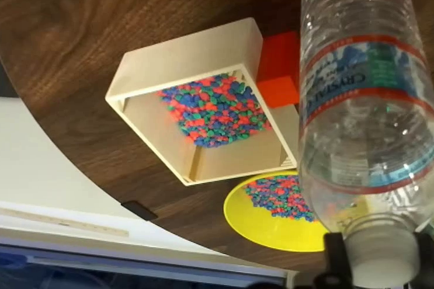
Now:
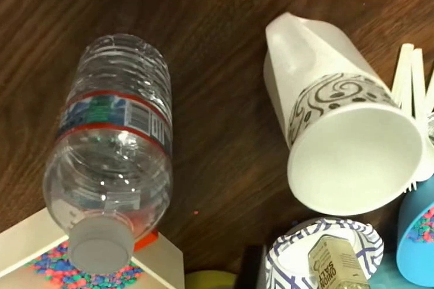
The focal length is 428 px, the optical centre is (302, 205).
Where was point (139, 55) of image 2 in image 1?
out of view
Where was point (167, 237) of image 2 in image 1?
hidden
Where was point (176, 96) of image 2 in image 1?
out of view
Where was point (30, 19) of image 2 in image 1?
out of view
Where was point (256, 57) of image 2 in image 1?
out of view
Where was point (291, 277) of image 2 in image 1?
hidden
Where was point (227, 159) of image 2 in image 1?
hidden
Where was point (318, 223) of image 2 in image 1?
out of view
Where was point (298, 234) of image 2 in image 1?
hidden
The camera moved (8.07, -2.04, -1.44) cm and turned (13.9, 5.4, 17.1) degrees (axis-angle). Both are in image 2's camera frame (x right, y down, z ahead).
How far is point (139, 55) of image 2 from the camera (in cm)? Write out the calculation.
Match in image 1: out of view, so can't triangulate
Depth ~ 30.1 cm
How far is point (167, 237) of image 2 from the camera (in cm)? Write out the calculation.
Match in image 1: hidden, so can't triangulate
Depth ~ 47.2 cm
